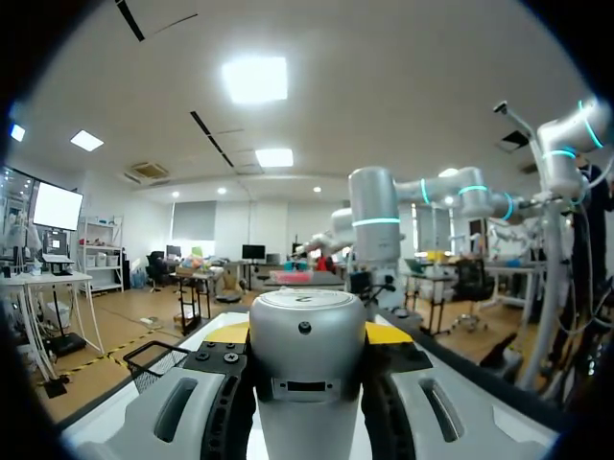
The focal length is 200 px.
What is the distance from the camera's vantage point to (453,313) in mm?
2468

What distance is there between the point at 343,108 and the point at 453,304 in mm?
3664

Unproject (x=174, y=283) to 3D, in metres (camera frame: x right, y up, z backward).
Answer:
(-3.622, -1.225, -4.381)

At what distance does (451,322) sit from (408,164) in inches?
113.18

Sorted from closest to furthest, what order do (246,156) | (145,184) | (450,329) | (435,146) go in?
(450,329), (435,146), (246,156), (145,184)

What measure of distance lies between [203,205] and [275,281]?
4170 mm

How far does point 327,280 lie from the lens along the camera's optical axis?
72.36 inches

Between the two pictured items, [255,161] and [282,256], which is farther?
[282,256]

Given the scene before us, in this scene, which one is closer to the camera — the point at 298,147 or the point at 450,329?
the point at 450,329

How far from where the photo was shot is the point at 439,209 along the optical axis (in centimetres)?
446.6

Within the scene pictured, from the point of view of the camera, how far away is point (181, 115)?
70.36 inches

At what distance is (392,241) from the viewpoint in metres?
0.372

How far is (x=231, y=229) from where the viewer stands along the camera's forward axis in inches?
189.09

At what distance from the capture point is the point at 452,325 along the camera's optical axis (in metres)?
2.043

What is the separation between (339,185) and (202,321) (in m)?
3.798

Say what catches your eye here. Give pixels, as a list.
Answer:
- probe (307,375)

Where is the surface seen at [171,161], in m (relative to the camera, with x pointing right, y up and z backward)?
(-2.578, 1.386, -2.901)

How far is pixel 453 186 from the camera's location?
24.46 inches
